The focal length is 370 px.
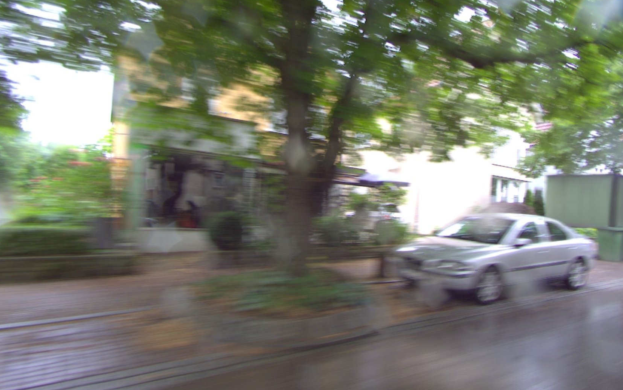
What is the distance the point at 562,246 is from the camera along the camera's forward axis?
7.02 meters

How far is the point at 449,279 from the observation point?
5.78m

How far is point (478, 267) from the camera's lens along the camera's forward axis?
5884 millimetres

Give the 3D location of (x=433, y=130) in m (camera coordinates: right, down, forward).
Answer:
(3.04, -1.52, 9.28)

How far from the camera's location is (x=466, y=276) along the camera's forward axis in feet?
19.0

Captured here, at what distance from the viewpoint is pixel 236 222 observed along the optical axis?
8364 millimetres

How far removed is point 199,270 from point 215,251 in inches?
21.4

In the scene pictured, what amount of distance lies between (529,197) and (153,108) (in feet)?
53.1

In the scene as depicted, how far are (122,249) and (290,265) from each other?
4119mm

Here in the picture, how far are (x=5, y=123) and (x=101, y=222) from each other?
2425 mm

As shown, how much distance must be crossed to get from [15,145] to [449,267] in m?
32.3

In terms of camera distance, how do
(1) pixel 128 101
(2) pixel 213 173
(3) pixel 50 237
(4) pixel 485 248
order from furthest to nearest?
(2) pixel 213 173 → (3) pixel 50 237 → (4) pixel 485 248 → (1) pixel 128 101

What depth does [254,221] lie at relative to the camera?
10.8 metres

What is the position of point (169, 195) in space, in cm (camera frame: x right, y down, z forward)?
(-405, 0, 1058)

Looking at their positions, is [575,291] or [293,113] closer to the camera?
[293,113]

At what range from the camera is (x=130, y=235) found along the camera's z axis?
9.34 metres

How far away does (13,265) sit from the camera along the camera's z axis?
627 centimetres

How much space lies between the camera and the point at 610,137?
50.9ft

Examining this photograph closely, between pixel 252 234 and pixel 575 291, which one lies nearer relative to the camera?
pixel 575 291

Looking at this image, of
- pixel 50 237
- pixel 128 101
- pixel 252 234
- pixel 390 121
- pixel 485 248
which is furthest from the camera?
pixel 390 121

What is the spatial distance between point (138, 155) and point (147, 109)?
1879mm

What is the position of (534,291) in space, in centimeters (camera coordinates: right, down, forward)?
(411, 171, 683)

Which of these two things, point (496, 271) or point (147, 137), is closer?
point (496, 271)
